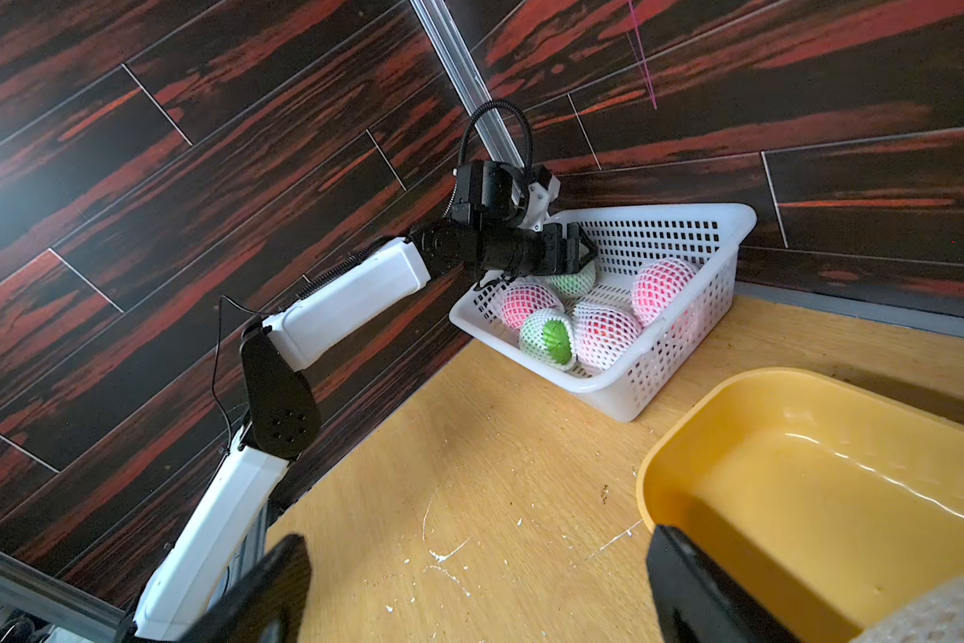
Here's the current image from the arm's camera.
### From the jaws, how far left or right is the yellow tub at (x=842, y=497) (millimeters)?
259 millimeters to the right.

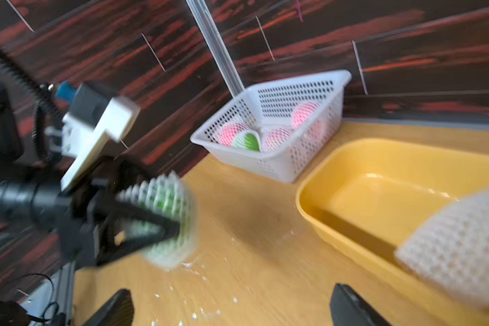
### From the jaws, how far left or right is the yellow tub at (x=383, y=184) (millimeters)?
234 millimeters to the right.

